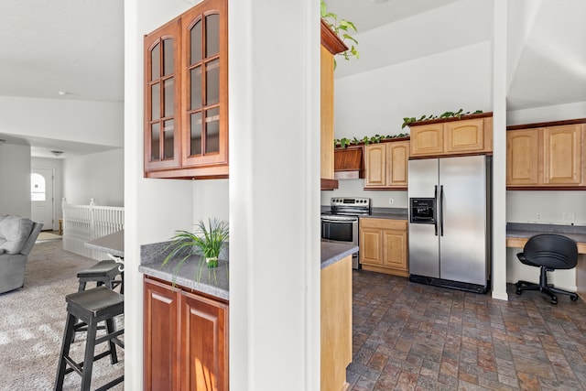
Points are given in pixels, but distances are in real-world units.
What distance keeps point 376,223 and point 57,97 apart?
6.26 metres

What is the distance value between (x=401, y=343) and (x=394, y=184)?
109 inches

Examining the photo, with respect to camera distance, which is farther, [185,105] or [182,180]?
[182,180]

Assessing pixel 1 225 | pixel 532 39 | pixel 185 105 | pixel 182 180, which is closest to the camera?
pixel 185 105

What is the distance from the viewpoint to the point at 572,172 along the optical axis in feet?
11.4

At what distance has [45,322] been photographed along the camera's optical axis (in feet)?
9.61

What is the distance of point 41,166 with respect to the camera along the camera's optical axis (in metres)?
9.29

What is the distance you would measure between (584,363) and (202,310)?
2.94 meters

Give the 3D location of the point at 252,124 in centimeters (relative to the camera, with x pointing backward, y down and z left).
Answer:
(-109, -27, 16)

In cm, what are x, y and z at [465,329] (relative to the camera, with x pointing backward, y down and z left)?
(-279, 131, -169)

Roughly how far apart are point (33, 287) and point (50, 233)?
6.23 metres

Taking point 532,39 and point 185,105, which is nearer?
point 185,105

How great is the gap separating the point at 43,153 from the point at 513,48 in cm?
1067

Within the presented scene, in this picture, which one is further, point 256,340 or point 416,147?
point 416,147

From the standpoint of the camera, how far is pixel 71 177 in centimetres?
887

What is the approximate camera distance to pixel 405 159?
4.61m

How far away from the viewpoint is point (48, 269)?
4926mm

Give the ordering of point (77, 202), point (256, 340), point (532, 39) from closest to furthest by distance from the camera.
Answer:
point (256, 340), point (532, 39), point (77, 202)

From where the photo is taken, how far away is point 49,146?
659cm

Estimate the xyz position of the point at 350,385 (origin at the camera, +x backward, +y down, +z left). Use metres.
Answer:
(-2.00, 1.33, -0.40)

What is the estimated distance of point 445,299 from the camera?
140 inches

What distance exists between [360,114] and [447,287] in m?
3.38

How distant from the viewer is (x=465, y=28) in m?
4.18
